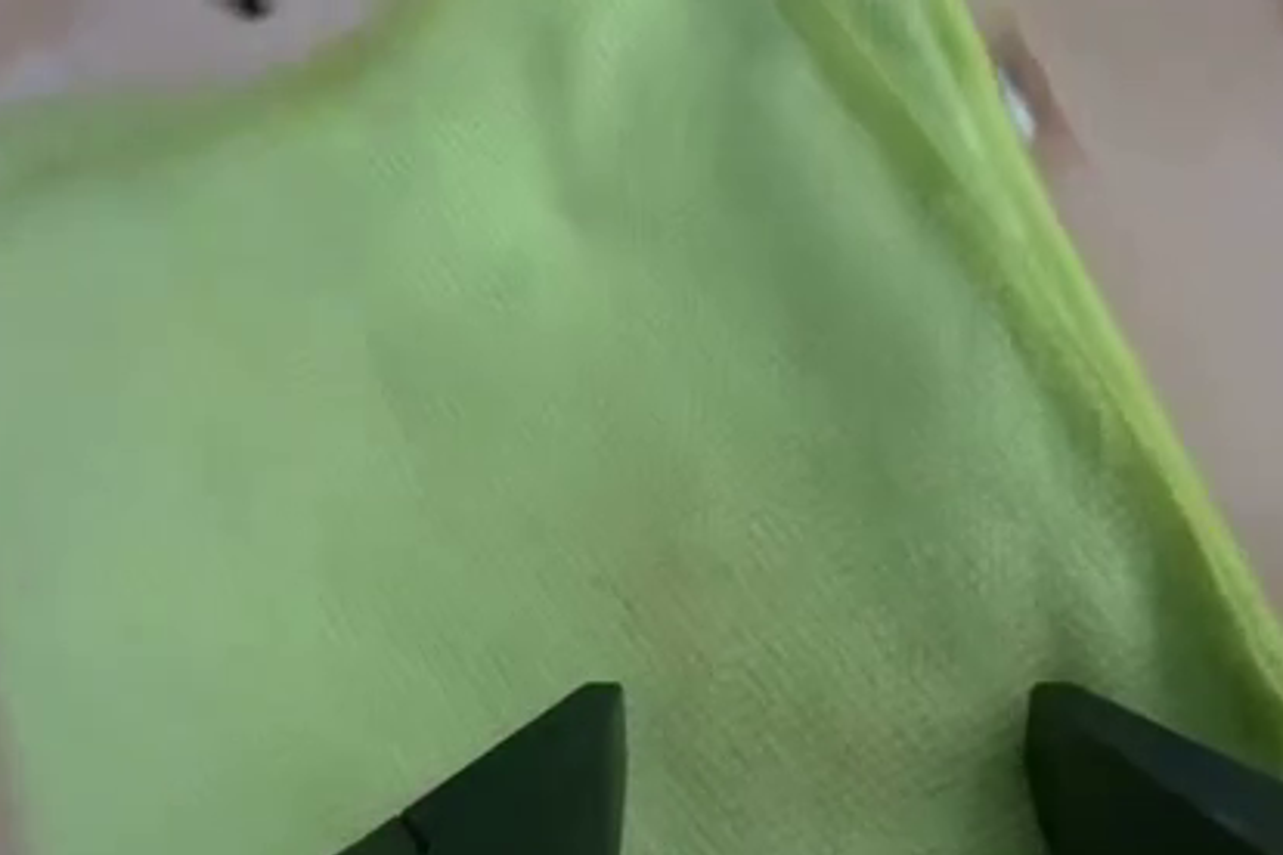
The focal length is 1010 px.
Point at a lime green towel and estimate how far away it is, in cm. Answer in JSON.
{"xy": [537, 354], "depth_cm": 13.9}
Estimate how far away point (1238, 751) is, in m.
0.11
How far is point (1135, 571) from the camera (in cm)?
11.7
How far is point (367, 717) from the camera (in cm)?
13.1
